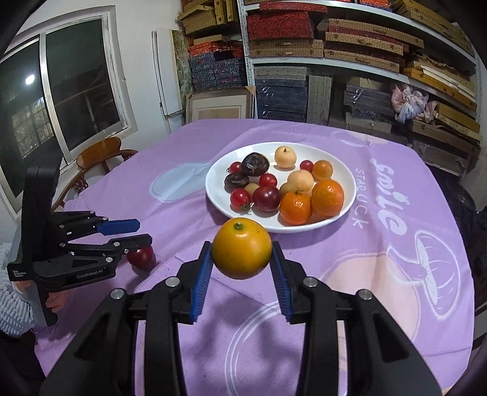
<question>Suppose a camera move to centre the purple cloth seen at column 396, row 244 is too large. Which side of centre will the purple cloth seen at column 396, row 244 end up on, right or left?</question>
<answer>left</answer>
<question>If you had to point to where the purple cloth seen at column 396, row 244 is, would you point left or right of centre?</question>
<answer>right</answer>
